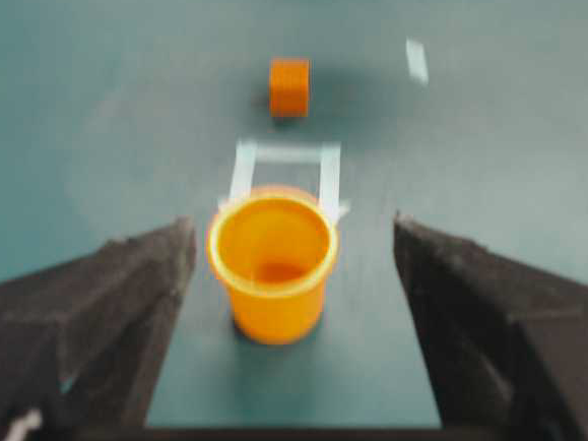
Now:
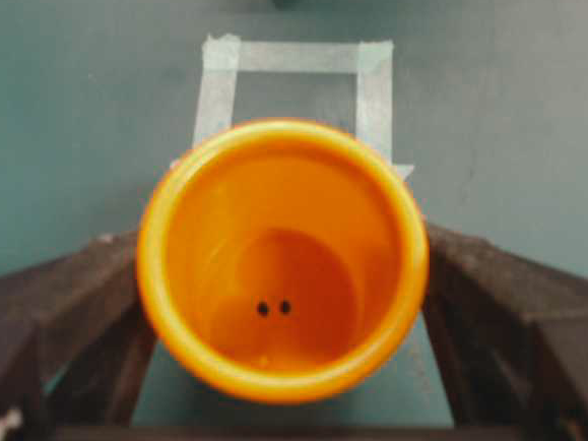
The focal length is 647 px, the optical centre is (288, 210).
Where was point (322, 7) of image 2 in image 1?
[302, 129]
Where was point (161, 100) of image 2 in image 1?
[214, 174]
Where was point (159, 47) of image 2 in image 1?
[212, 148]
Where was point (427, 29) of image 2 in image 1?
[359, 140]
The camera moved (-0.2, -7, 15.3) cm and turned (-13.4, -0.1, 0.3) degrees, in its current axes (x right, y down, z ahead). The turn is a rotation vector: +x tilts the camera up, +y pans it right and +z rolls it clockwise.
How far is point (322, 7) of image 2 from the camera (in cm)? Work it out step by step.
Same point in image 1: (302, 129)
Lens distortion: small
With the camera's turn undone = (302, 129) rotated by (13.4, 0.1, -0.3) degrees = (303, -32)
Parallax in y = -32 - 7 = -39 px
Pixels from centre = -32 - 210 = -242 px
Depth = (focal length * move down - pixels from centre * move ahead) / parallax = (647 * (-7) - (-242) * 15.3) / (-39) = (-4529 - (-3702.6)) / (-39) = -826.4 / (-39) = 21.2 cm
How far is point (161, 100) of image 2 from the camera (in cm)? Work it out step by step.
Same point in image 1: (214, 174)
Lens distortion: small
With the camera's turn undone = (214, 174) rotated by (13.4, 0.1, -0.3) degrees = (211, 18)
Parallax in y = 18 - 100 = -82 px
Pixels from centre = 18 - 210 = -192 px
Depth = (focal length * move down - pixels from centre * move ahead) / parallax = (647 * (-7) - (-192) * 15.3) / (-82) = (-4529 - (-2937.6)) / (-82) = -1591.4 / (-82) = 19.4 cm
